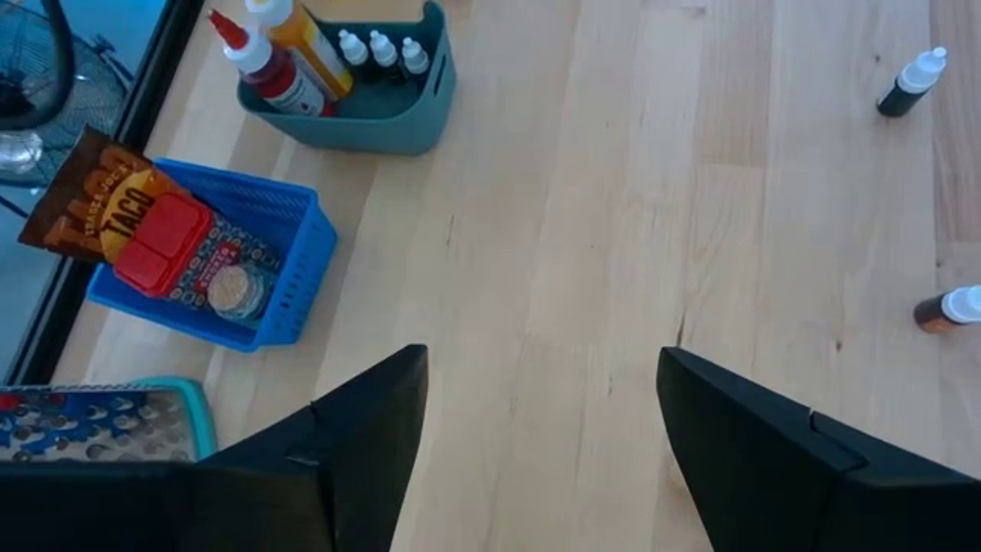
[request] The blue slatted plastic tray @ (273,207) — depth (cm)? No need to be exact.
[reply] I'd say 36 centimetres.
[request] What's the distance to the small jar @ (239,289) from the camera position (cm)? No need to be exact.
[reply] Somewhere near 31 centimetres.
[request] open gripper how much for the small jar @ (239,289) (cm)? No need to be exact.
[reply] Best guess: 4 centimetres.
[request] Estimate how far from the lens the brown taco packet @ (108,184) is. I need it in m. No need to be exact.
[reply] 0.31 metres, roughly.
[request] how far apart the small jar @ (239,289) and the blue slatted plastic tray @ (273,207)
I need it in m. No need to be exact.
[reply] About 0.07 metres, straight-line.
